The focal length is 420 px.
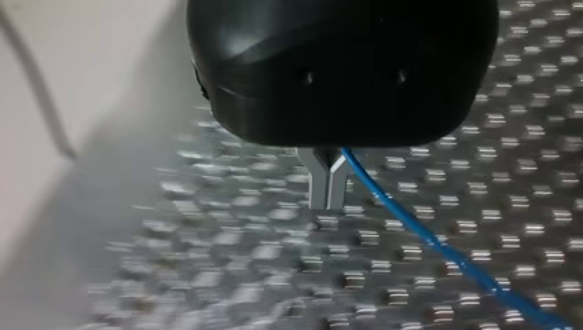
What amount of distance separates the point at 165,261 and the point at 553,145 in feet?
0.650

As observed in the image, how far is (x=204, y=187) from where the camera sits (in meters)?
0.206

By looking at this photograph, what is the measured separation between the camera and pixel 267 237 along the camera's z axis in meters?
0.195

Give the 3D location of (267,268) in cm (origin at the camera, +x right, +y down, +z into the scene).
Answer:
(-1.3, 4.1, 18.9)

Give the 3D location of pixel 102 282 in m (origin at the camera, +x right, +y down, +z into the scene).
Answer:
(-0.088, 0.048, 0.192)

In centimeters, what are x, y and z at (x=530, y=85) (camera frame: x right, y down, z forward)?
(12.5, -4.9, 22.4)

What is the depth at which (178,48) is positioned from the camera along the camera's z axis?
0.792ft

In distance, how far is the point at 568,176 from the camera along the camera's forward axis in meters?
0.204

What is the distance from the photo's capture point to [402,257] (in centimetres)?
19.1

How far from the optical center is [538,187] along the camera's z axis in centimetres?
20.2

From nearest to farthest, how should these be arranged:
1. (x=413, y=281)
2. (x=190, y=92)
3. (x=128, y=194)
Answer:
(x=413, y=281)
(x=128, y=194)
(x=190, y=92)

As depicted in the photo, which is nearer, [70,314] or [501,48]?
[70,314]

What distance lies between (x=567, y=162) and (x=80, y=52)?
270 millimetres

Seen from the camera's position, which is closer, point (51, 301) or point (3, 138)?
point (51, 301)

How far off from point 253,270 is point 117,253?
6.5 centimetres

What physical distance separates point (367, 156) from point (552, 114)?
9.9cm

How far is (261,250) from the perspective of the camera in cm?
19.3

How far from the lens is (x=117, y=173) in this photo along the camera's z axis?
212mm

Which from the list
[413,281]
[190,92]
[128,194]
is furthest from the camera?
[190,92]

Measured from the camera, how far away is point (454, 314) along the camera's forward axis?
0.180 meters

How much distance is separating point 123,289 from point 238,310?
54mm

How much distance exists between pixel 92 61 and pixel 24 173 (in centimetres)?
7.4

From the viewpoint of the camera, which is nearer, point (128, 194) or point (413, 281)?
point (413, 281)
